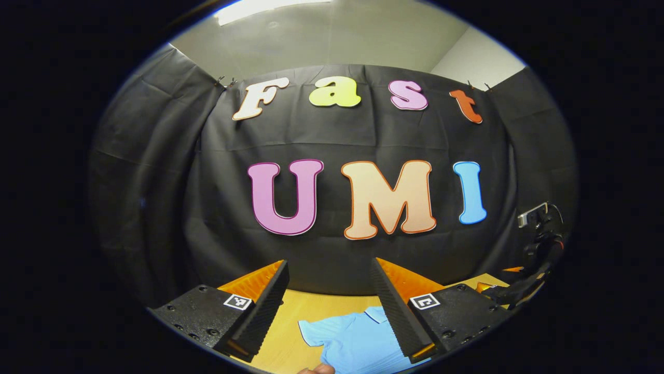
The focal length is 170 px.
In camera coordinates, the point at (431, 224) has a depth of 50.6 centimetres.
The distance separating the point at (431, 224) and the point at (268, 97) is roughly 99.5 centimetres.
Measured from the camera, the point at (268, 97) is 69.9 centimetres away.
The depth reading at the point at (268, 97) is 70.0 centimetres.
